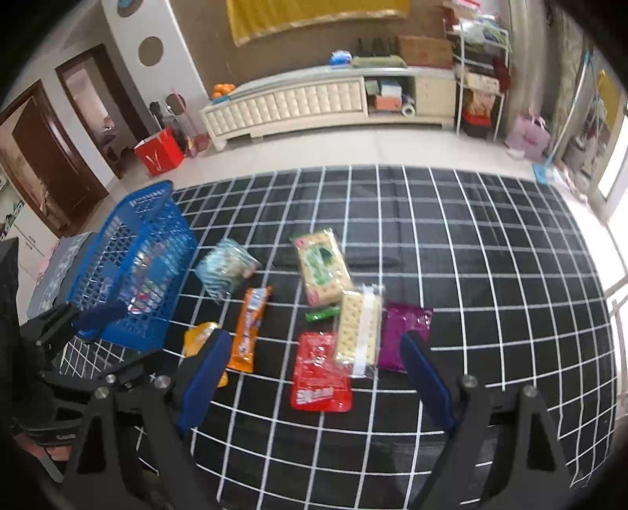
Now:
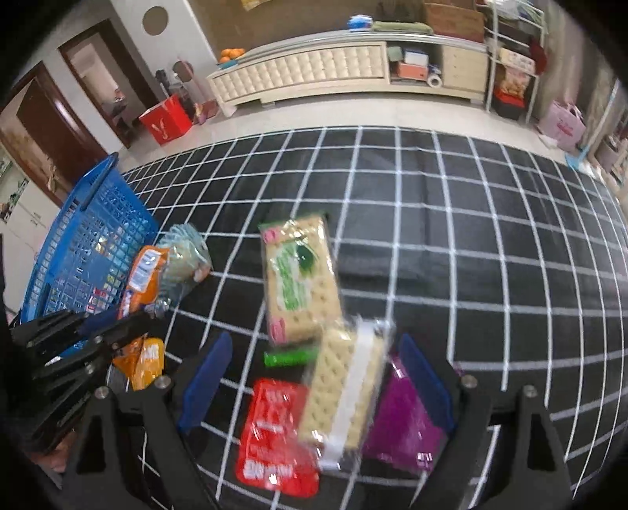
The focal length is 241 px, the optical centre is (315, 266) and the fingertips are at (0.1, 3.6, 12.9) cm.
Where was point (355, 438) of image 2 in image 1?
[371, 356]
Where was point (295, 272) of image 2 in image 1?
[320, 263]
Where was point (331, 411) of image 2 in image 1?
[354, 339]
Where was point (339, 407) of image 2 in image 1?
[358, 336]
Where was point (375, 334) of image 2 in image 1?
[374, 293]
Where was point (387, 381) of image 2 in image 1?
[385, 321]
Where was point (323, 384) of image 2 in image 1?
[347, 322]
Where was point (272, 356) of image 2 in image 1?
[311, 315]
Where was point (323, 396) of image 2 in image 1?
[348, 330]
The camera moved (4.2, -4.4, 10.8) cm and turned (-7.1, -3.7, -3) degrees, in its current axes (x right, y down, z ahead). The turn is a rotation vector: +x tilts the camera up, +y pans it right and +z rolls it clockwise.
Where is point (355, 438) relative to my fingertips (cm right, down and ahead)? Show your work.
Match in image 1: (371, 356)
Lens distortion: too large to triangulate
Depth by eye ≈ 12.3 cm
Right of the camera ≈ 2.5 cm
Down from the camera ≈ 11.0 cm
Offset = (right, down, depth) - fingertips = (2.5, 11.0, 12.3) - (0.1, 3.6, 12.9) = (2.4, 7.4, -0.6) cm
Between the fingers? no
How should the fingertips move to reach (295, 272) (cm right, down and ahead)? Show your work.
Match in image 1: (320, 263)
Lens distortion: small
With the camera's turn undone = (320, 263) rotated by (7.1, 3.7, 3) degrees = (337, 234)
Parallax in x = 337 - 295 = 42 px
Pixels from centre = 337 - 315 = 22 px
Depth = (focal length * move right - pixels from centre * move ahead) / parallax = (241 * 4.2 - 22 * 10.8) / 42 = (1012.2 - 237.6) / 42 = 774.6 / 42 = 18.4 cm
Right of the camera = (x - centre x) * depth / focal length = (295 - 315) * 18.4 / 241 = -1.5 cm
Down from the camera = (y - centre y) * depth / focal length = (272 - 266) * 18.4 / 241 = 0.5 cm
Offset = (right, down, depth) - fingertips = (-1.5, 0.5, 18.4) - (0.1, 3.6, 12.9) = (-1.6, -3.1, 5.5) cm
Between the fingers? no
